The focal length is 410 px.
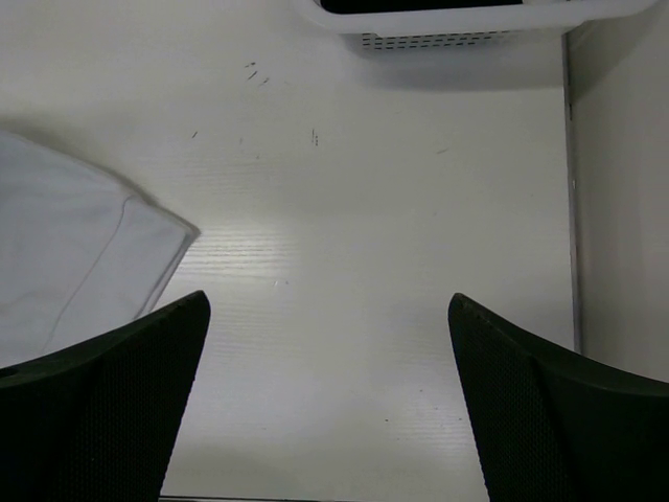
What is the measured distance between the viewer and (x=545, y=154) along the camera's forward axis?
375 mm

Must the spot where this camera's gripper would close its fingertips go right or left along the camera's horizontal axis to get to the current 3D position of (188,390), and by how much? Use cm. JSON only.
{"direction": "left", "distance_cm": 4.4}

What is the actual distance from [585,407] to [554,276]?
339 mm

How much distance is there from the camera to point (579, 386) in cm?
6.7

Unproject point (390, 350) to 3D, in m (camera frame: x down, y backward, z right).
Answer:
(0.093, -0.372, 0.042)

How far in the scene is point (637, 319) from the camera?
32.9 centimetres

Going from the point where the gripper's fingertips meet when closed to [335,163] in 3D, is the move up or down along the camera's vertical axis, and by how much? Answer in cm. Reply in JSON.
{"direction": "up", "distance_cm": 9.8}

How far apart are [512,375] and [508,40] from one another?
0.378 m

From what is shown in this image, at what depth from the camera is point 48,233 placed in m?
0.397

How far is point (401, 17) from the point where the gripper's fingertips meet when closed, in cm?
23.1

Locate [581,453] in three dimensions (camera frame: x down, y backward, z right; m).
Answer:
(0.033, -0.066, 0.039)

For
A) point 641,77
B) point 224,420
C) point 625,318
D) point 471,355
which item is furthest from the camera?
point 224,420

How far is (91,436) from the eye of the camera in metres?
0.080

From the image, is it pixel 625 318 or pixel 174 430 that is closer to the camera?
pixel 174 430

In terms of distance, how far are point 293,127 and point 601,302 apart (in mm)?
332

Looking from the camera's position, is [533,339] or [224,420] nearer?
[533,339]

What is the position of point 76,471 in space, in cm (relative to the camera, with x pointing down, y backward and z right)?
(4.2, -7.6, -5.0)

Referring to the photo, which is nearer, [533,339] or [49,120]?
[533,339]

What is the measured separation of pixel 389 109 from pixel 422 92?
0.116 feet

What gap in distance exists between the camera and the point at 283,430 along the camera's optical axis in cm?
37.4

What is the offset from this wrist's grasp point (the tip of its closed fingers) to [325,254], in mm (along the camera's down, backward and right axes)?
(-13, -232, -11)

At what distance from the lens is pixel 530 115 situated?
1.241 ft

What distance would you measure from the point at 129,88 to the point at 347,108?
21.9 centimetres

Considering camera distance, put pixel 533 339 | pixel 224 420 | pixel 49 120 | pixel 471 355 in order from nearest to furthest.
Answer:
pixel 533 339 → pixel 471 355 → pixel 224 420 → pixel 49 120

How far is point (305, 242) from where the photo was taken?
0.383 m

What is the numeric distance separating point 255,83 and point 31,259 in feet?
0.914

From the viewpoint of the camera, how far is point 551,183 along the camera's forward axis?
37.3 centimetres
